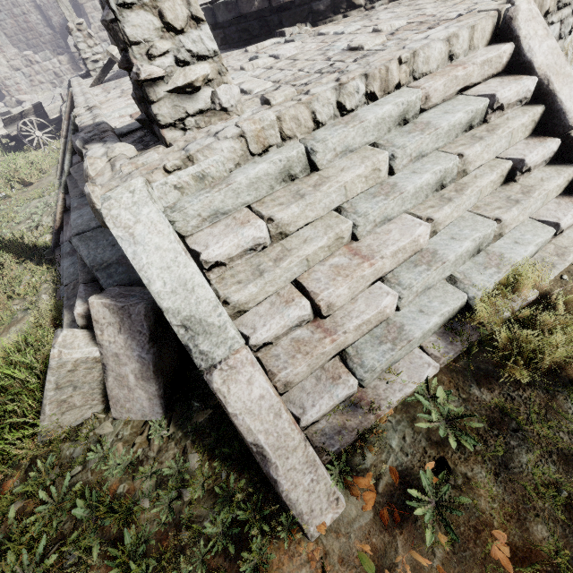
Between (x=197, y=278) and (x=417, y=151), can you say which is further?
(x=417, y=151)

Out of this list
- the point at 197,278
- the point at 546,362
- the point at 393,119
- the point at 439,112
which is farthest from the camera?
the point at 439,112

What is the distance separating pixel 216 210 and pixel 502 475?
2460 millimetres

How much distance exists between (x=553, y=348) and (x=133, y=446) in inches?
128

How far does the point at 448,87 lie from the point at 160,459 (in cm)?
383

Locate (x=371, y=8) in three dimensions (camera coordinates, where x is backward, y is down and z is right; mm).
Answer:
(-4980, -4833, 1471)

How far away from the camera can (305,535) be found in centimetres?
178

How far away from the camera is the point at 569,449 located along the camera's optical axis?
1.71 meters

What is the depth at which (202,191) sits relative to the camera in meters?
1.93

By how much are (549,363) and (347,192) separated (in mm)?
1797

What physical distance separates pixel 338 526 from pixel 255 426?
2.72 ft

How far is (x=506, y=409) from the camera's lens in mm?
1868

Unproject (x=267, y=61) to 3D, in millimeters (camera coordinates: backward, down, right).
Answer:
(-3875, -3046, -260)

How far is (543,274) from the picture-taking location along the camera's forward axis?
7.55 feet

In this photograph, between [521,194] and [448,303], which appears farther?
[521,194]

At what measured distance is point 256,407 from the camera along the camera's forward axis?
176 centimetres

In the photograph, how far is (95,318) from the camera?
7.25ft

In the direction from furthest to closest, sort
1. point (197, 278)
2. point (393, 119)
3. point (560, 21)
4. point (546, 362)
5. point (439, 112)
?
1. point (560, 21)
2. point (439, 112)
3. point (393, 119)
4. point (546, 362)
5. point (197, 278)

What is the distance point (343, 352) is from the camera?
2.16 meters

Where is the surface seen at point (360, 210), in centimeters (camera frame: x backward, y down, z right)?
(-214, -57, 55)

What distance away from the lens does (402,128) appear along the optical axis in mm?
2418

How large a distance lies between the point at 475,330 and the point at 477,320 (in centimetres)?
9

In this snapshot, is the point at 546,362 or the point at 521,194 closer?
the point at 546,362
